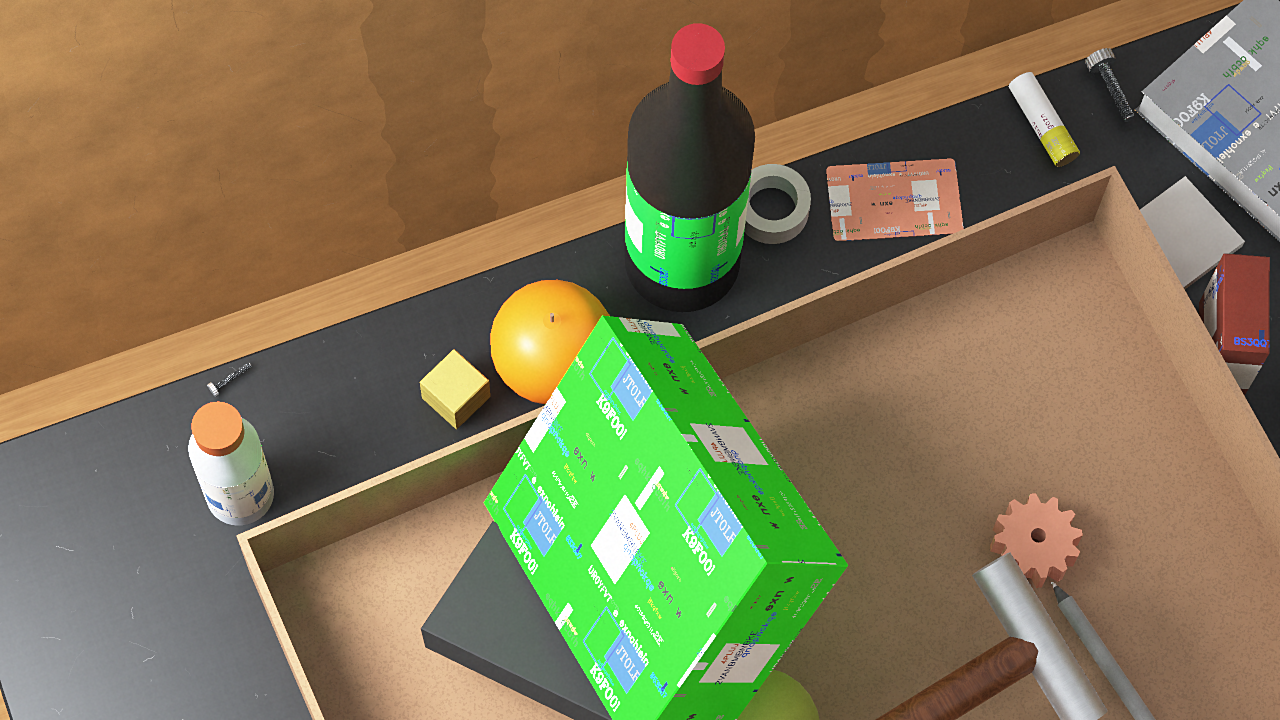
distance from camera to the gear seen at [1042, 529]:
1.86 m
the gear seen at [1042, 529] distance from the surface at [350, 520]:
0.43 m
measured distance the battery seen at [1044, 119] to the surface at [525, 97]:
0.58 m
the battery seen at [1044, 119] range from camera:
1.97 m
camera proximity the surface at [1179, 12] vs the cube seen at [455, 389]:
The cube seen at [455, 389]
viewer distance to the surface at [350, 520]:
1.85 m
